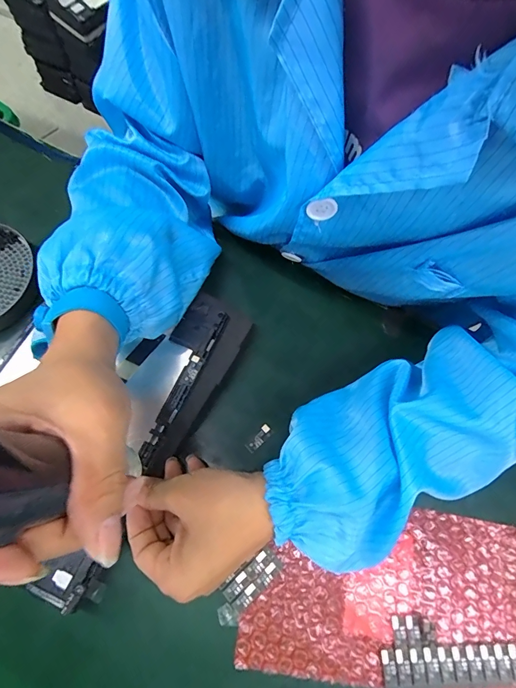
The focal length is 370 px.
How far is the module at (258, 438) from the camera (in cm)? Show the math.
Edges: (269, 426), (248, 450)
Real span ≈ 2.7 cm
Span in the image = √((269 - 248)² + (450 - 426)²) = 32 px
Depth = focal length × real span / span in the image = 370 × 2.7 / 32 = 31.2 cm
